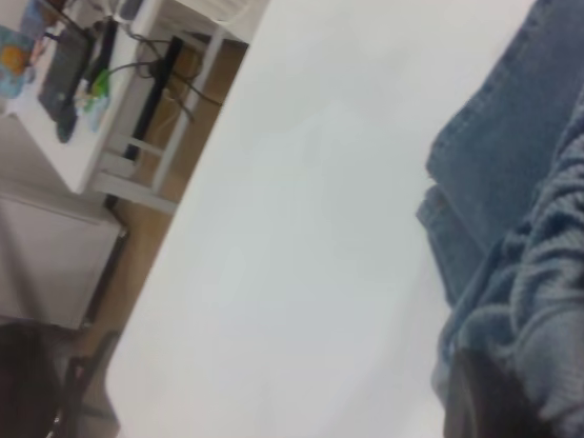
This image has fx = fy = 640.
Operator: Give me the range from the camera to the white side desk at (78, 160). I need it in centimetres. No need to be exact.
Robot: 167 centimetres
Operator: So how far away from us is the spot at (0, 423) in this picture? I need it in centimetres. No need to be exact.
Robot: 239 centimetres
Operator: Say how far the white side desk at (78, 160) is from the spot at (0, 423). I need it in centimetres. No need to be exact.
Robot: 128 centimetres
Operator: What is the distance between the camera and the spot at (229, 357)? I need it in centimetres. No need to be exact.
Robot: 59 centimetres
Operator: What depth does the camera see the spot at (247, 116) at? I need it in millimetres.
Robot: 698 millimetres
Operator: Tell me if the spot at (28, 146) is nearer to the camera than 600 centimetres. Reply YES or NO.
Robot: YES
